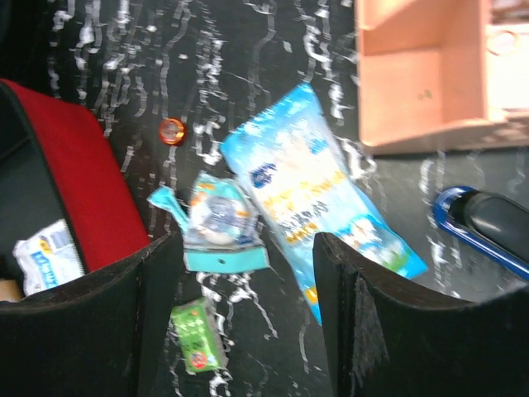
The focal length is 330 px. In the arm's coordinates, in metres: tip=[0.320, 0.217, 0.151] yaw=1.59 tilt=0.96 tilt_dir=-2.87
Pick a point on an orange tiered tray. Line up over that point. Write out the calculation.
Orange tiered tray: at (421, 74)
Going straight down, the gripper lands at: (299, 227)
Gap right in the picture ≈ 0.094 m
Gap up in the picture ≈ 0.119 m
Picture right, in the arm's axes = (cos(yaw), sin(yaw)) = (cos(1.59), sin(1.59)) = (-0.019, 1.000)
Picture up, in the arm's axes = (-sin(yaw), cos(yaw)) = (-1.000, -0.019)
Move = gap right × picture right + gap up × picture up = 0.094 × (-0.019, 1.000) + 0.119 × (-1.000, -0.019) = (-0.121, 0.092) m
Goal = tip + move = (0.320, 0.217) + (-0.121, 0.092) = (0.199, 0.309) m
Length of the move = √((-0.121)² + 0.092²) = 0.152 m
Already lined up (within 0.02 m)? 0.152 ≥ 0.02, so no
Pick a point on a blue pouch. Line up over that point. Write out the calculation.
Blue pouch: at (310, 198)
Going straight down, the gripper lands at: (299, 227)
Gap right in the picture ≈ 0.008 m
Gap up in the picture ≈ 0.024 m
Picture right, in the arm's axes = (cos(yaw), sin(yaw)) = (cos(1.59), sin(1.59)) = (-0.019, 1.000)
Picture up, in the arm's axes = (-sin(yaw), cos(yaw)) = (-1.000, -0.019)
Move = gap right × picture right + gap up × picture up = 0.008 × (-0.019, 1.000) + 0.024 × (-1.000, -0.019) = (-0.024, 0.008) m
Goal = tip + move = (0.320, 0.217) + (-0.024, 0.008) = (0.296, 0.225) m
Length of the move = √((-0.024)² + 0.008²) = 0.025 m
Already lined up (within 0.02 m)? 0.025 ≥ 0.02, so no
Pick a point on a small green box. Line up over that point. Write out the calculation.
Small green box: at (199, 335)
Going straight down, the gripper lands at: (299, 227)
Gap right in the picture ≈ -0.086 m
Gap up in the picture ≈ -0.093 m
Picture right, in the arm's axes = (cos(yaw), sin(yaw)) = (cos(1.59), sin(1.59)) = (-0.019, 1.000)
Picture up, in the arm's axes = (-sin(yaw), cos(yaw)) = (-1.000, -0.019)
Move = gap right × picture right + gap up × picture up = -0.086 × (-0.019, 1.000) + (-0.093) × (-1.000, -0.019) = (0.095, -0.084) m
Goal = tip + move = (0.320, 0.217) + (0.095, -0.084) = (0.415, 0.133) m
Length of the move = √(0.095² + (-0.084)²) = 0.127 m
Already lined up (within 0.02 m)? 0.127 ≥ 0.02, so no
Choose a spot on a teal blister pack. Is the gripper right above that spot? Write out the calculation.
Teal blister pack: at (220, 218)
Going straight down, the gripper lands at: (299, 227)
Gap right in the picture ≈ -0.069 m
Gap up in the picture ≈ 0.007 m
Picture right, in the arm's axes = (cos(yaw), sin(yaw)) = (cos(1.59), sin(1.59)) = (-0.019, 1.000)
Picture up, in the arm's axes = (-sin(yaw), cos(yaw)) = (-1.000, -0.019)
Move = gap right × picture right + gap up × picture up = -0.069 × (-0.019, 1.000) + 0.007 × (-1.000, -0.019) = (-0.006, -0.069) m
Goal = tip + move = (0.320, 0.217) + (-0.006, -0.069) = (0.314, 0.148) m
Length of the move = √((-0.006)² + (-0.069)²) = 0.069 m
Lined up (within 0.02 m)? 0.069 ≥ 0.02, so no
